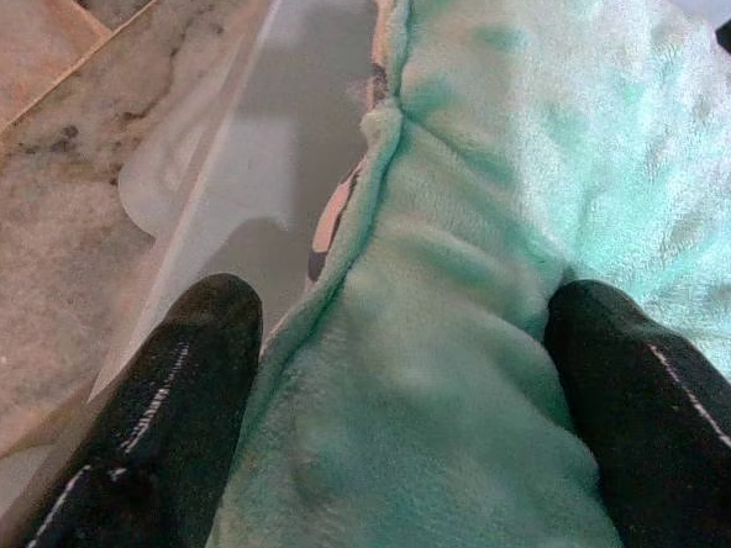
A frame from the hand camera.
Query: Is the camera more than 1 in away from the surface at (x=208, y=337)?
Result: Yes
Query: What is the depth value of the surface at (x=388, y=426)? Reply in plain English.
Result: 3.0 in or so.
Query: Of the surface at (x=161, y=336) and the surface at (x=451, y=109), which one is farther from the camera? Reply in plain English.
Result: It's the surface at (x=451, y=109).
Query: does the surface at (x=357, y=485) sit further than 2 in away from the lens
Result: Yes
